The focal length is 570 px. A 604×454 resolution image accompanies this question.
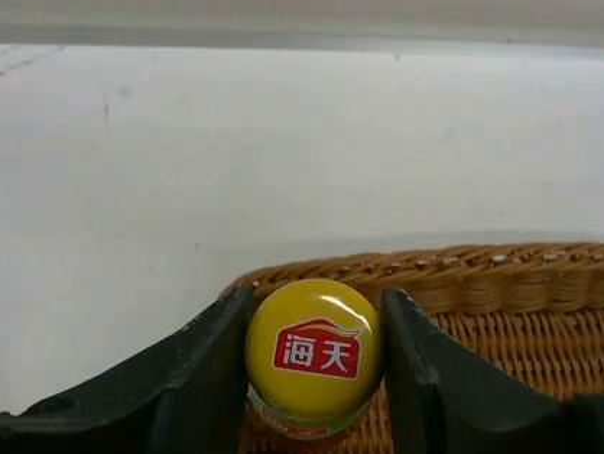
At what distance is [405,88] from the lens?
435 mm

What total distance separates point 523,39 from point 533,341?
25.8 centimetres

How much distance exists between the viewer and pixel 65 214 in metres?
0.394

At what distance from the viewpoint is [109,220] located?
392mm

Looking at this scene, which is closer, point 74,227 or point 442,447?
point 442,447

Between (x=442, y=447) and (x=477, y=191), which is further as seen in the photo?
(x=477, y=191)

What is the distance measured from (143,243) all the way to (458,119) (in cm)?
24.5

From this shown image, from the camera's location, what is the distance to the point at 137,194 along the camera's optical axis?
1.312 feet

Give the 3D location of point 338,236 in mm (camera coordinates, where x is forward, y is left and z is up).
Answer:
(380, -25, -6)

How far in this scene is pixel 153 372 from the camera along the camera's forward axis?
0.089 m

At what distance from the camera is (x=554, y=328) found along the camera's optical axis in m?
0.336

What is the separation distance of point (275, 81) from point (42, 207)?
0.192m

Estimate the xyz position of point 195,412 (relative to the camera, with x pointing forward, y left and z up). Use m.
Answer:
(0.091, 0.017, -0.030)

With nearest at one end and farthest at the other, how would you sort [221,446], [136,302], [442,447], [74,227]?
[442,447] → [221,446] → [136,302] → [74,227]

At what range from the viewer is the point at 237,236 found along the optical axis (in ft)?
1.255

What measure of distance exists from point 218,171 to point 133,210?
64 mm

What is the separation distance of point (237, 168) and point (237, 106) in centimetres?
5.6

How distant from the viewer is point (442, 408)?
70mm

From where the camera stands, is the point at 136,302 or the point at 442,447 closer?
the point at 442,447

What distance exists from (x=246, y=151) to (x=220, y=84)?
66 millimetres

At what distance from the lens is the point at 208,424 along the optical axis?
9.9 centimetres

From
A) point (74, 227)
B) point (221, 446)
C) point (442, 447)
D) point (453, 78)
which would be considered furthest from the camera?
point (453, 78)

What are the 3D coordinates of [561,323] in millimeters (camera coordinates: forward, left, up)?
(337, -161, -59)
